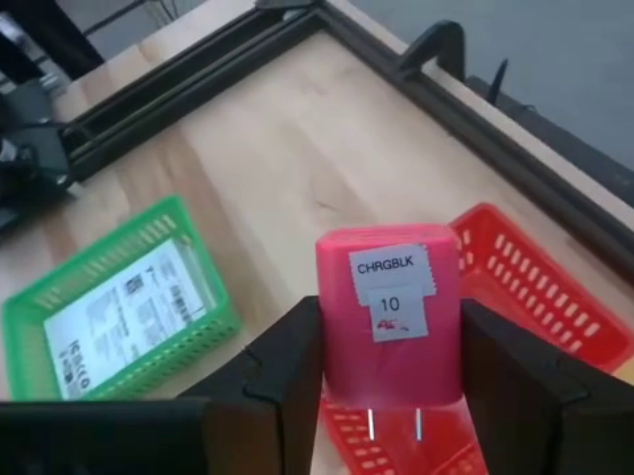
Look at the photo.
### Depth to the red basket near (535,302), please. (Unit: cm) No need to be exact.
25 cm or so.

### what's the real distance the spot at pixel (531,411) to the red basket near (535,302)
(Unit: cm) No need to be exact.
approx 21 cm

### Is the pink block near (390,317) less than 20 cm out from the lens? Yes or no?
Yes

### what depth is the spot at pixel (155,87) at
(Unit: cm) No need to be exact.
Roughly 48 cm from the viewpoint.

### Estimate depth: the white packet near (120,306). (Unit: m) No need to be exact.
Roughly 0.32 m from the viewpoint.

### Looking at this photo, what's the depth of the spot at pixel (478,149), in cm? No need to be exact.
The spot at pixel (478,149) sits about 33 cm away.

